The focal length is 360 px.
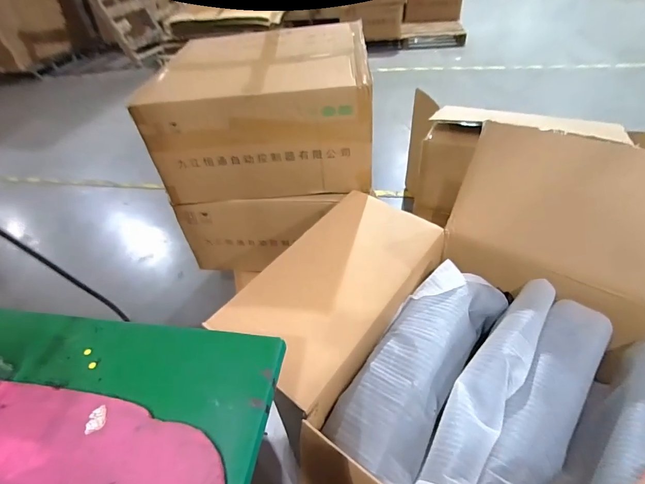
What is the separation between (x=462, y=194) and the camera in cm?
83.8

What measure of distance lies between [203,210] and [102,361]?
671mm

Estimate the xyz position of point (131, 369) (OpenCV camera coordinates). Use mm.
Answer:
(-196, 131, 376)

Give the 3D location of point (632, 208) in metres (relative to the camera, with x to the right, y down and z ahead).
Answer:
(0.577, -0.063, 0.678)

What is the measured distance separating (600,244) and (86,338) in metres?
0.88

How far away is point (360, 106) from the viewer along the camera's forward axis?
799 millimetres

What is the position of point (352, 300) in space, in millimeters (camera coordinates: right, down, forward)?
(59, 117, 728)

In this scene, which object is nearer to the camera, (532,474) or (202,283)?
(532,474)

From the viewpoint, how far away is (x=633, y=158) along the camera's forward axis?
656mm

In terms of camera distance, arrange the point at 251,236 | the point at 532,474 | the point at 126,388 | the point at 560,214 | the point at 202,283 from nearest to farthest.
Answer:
1. the point at 126,388
2. the point at 532,474
3. the point at 560,214
4. the point at 251,236
5. the point at 202,283

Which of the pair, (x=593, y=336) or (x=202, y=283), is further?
(x=202, y=283)

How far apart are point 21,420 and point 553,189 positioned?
900 millimetres

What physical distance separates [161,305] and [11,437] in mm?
1223

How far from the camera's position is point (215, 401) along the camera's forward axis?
1.120 feet

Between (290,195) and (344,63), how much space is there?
346 mm

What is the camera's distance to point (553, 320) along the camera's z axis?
2.274 ft

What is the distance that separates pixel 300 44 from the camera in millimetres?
1053

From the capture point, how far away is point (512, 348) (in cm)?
62.7

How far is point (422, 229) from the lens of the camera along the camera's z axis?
0.83 m

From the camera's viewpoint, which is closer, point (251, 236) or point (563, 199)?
point (563, 199)

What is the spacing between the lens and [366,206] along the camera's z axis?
889 mm

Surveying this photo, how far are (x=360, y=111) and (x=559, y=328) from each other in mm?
591

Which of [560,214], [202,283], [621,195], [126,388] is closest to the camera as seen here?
[126,388]
